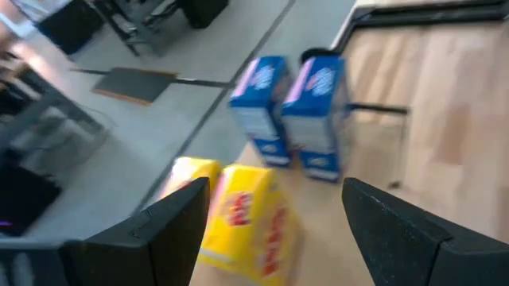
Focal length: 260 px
The lateral shift required before the jaws line up with the blue cereal box at (x=260, y=92) is 0.007 meters to the left.
Along the gripper's pointing direction, the blue cereal box at (x=260, y=92) lies ahead of the fingertips by 0.156 meters.
In my own camera frame, to point at the blue cereal box at (x=260, y=92) I have to go up.
